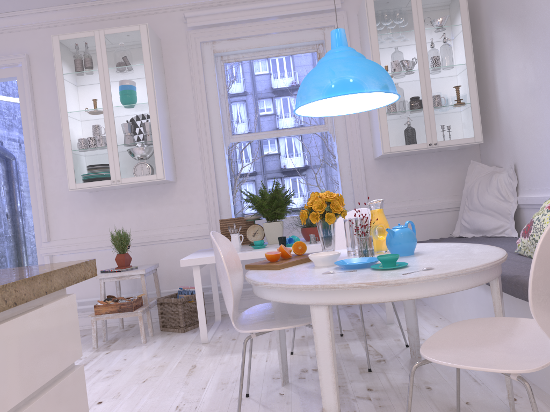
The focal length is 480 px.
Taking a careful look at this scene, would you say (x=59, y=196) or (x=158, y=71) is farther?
(x=59, y=196)

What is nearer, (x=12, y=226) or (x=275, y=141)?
(x=12, y=226)

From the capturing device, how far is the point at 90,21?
4354mm

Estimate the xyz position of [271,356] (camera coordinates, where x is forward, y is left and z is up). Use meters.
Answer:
(2.93, 0.02, -0.93)

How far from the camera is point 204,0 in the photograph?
431 centimetres

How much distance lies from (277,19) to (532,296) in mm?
3699

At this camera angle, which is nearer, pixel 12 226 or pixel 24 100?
pixel 24 100

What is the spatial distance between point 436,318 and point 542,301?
2.29m

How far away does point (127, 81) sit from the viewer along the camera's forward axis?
3952 mm

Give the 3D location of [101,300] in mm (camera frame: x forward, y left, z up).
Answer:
(3792, 1379, -755)

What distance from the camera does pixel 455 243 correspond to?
2397 millimetres

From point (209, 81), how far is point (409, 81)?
1.76 meters

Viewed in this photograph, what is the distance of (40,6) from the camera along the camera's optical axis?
14.0ft

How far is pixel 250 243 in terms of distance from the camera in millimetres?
4009

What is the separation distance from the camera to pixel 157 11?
4329 millimetres

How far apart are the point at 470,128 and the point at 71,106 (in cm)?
329

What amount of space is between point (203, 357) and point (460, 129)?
266 centimetres

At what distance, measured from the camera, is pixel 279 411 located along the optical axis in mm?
2147

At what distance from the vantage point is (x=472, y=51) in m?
3.87

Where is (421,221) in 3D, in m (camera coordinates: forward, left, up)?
(4.27, -1.31, -0.14)

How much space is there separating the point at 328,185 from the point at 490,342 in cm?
621

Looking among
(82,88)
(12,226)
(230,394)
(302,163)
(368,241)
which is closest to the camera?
(368,241)

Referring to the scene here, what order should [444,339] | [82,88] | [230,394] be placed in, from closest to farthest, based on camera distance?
[444,339]
[230,394]
[82,88]
